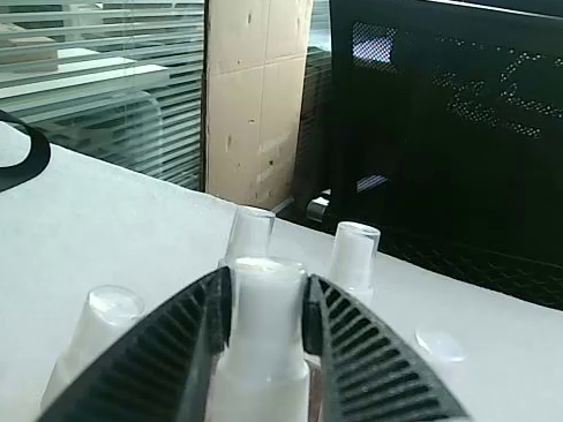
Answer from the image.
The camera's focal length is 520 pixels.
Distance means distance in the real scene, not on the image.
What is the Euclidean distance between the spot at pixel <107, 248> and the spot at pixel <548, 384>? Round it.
35 cm.
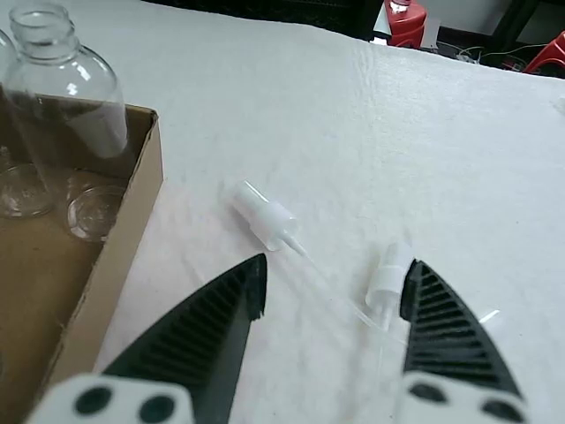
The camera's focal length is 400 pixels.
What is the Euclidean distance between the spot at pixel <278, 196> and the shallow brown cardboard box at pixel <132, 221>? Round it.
9 cm.
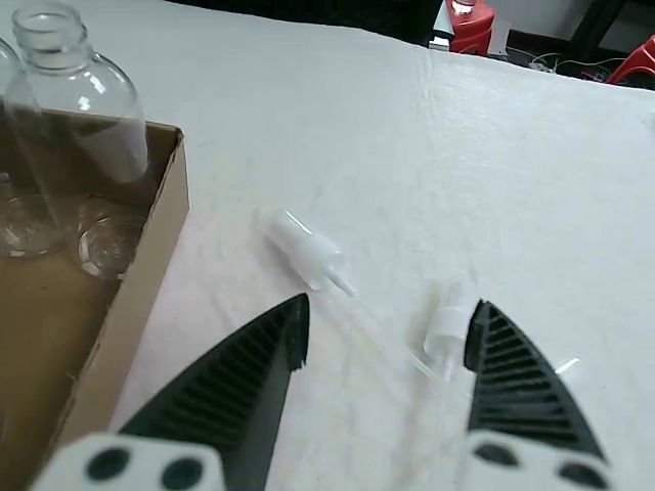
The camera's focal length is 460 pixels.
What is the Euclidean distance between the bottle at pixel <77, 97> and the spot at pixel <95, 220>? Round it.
8 cm.
